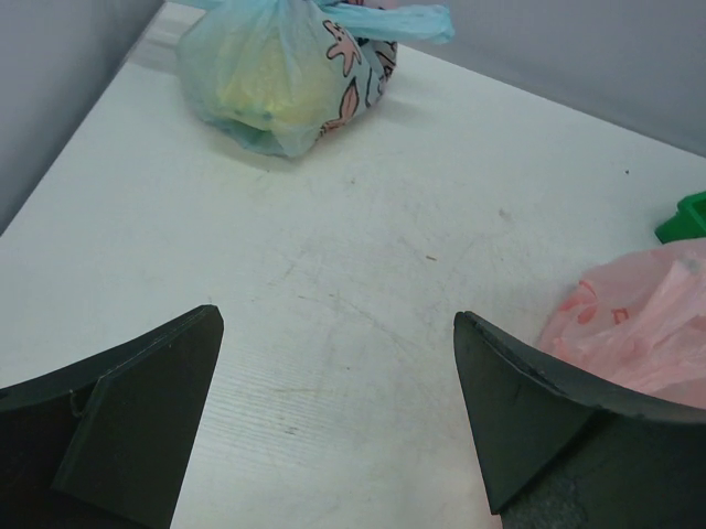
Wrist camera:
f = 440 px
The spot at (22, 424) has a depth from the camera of 6 centimetres.
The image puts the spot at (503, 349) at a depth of 11 centimetres.
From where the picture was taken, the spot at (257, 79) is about 41 centimetres away.
